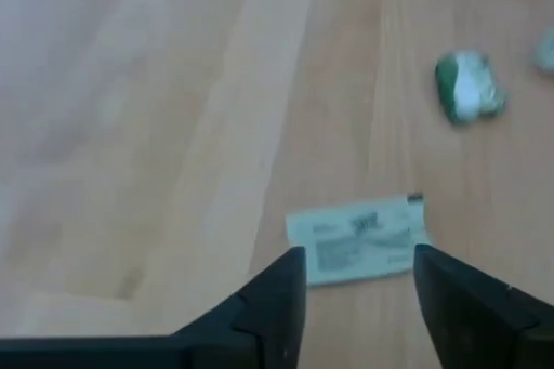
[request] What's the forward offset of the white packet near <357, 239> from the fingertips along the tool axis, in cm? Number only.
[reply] 4.1
